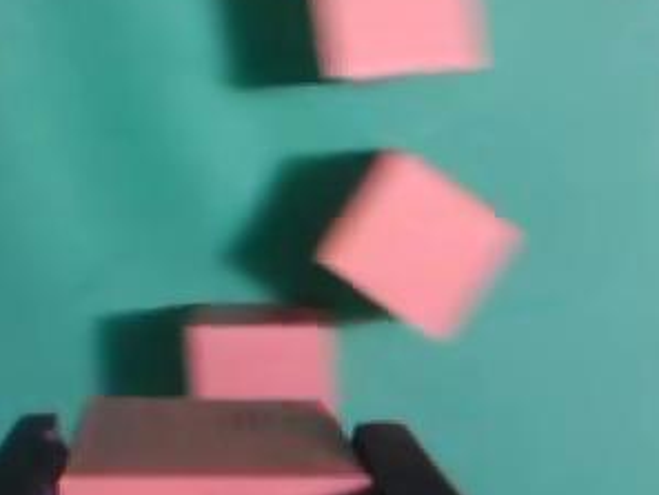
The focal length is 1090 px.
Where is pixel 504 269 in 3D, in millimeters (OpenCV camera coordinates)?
(43, 5, 276)

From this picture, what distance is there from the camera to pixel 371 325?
0.904 ft

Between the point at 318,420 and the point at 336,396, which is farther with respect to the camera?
the point at 336,396

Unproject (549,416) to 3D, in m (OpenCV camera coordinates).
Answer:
(0.054, 0.041, 0.281)

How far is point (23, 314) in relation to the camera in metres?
0.272

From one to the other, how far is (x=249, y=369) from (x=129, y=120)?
0.068m

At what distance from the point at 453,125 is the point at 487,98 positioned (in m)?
0.010

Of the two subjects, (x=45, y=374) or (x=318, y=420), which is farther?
(x=45, y=374)

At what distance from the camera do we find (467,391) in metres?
0.279

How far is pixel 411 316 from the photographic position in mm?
248

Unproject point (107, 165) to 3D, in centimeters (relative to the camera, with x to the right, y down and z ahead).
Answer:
(-5.5, -2.0, 26.7)

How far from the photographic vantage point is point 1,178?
266 millimetres

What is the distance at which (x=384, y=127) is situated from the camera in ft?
0.882

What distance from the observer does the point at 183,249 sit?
10.67 inches

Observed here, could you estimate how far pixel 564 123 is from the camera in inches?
10.65

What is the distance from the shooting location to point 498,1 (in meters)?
0.266

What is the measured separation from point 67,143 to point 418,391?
10.7 centimetres

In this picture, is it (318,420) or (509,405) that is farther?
(509,405)

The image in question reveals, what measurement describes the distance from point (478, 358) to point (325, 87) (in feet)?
0.254
